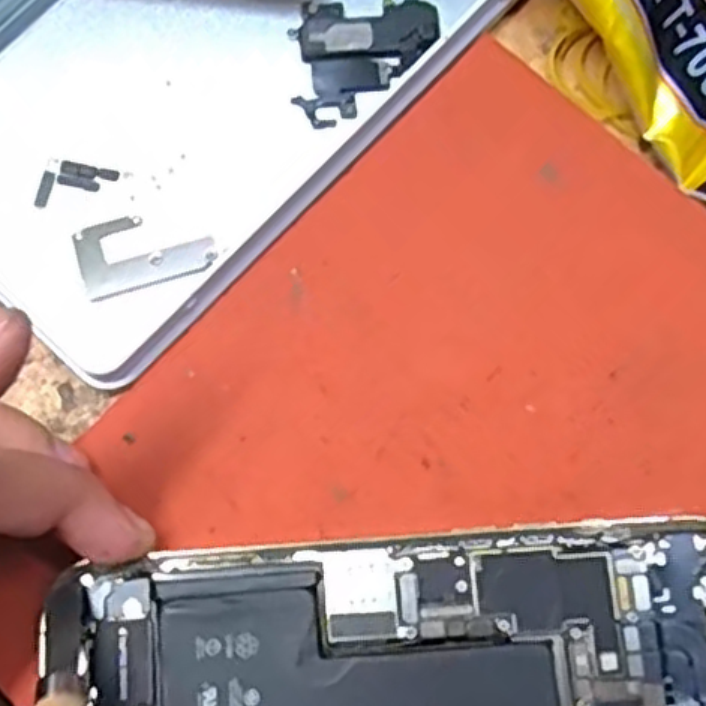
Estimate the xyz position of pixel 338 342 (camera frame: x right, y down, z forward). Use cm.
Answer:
(-0.4, -0.3, 23.1)

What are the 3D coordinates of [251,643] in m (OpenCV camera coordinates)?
(-0.023, 0.066, 0.207)

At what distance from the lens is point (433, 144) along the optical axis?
0.242 metres

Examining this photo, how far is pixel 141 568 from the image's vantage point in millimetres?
212

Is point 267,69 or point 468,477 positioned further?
point 267,69

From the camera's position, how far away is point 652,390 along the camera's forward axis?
228 mm

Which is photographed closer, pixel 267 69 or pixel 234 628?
pixel 234 628

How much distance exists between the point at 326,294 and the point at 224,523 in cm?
6.2

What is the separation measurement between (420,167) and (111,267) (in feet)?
0.277

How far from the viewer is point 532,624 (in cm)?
20.7

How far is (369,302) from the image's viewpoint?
0.233 m

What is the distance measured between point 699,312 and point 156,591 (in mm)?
149

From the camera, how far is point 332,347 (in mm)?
230

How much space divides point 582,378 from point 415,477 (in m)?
0.048

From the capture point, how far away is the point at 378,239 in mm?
237

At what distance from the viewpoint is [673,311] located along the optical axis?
0.234 metres

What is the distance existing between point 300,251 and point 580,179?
0.076m

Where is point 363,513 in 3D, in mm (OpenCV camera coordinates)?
(2, 38, 220)

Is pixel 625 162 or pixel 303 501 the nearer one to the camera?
pixel 303 501

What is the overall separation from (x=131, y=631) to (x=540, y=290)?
129 millimetres

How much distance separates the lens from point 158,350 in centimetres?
22.6
